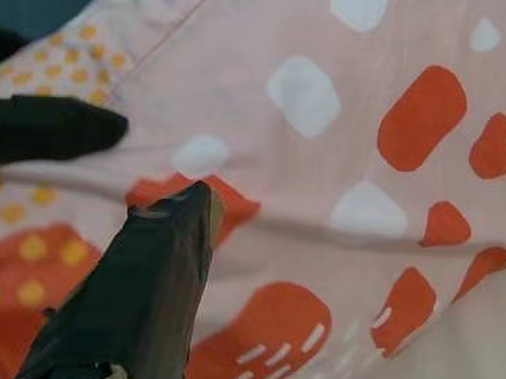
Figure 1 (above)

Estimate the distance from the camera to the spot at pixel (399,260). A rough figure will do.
36 centimetres.
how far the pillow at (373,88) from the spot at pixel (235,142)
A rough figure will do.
9 centimetres.
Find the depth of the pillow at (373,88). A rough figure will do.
33 centimetres.
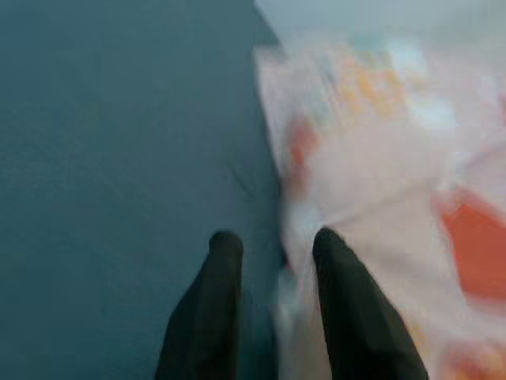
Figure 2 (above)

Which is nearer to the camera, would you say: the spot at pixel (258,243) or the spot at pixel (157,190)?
The spot at pixel (157,190).
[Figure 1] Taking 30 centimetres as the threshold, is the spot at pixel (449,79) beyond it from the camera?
Yes.
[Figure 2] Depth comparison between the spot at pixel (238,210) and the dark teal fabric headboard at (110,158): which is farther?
The spot at pixel (238,210).
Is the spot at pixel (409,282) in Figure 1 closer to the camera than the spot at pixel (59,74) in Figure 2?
No.
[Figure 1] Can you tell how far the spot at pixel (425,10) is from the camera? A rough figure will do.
34 centimetres.
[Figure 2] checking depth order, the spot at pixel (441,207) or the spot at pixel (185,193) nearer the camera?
The spot at pixel (441,207).
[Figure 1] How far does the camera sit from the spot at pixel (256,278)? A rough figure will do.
31 centimetres.
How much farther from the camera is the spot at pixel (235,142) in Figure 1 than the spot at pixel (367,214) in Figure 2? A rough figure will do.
10 centimetres.
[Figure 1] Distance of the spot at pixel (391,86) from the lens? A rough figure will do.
34 centimetres.
